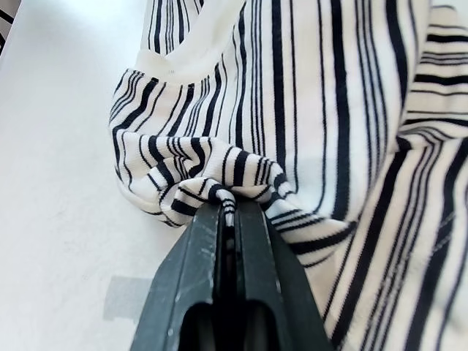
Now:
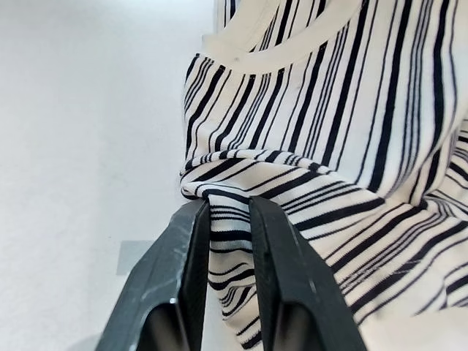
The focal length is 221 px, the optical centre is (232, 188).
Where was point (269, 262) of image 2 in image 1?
on the gripper
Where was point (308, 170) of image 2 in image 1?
moved
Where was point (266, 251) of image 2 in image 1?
on the gripper
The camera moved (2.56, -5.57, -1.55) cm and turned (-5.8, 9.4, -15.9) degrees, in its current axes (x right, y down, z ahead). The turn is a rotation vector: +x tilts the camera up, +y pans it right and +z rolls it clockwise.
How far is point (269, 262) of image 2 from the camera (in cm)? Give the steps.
Match in image 1: it moves with the camera, so can't triangulate
Depth ≈ 6.2 cm
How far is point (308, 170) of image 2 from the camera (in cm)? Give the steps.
Match in image 1: it moved, so can't triangulate
Depth ≈ 9.9 cm
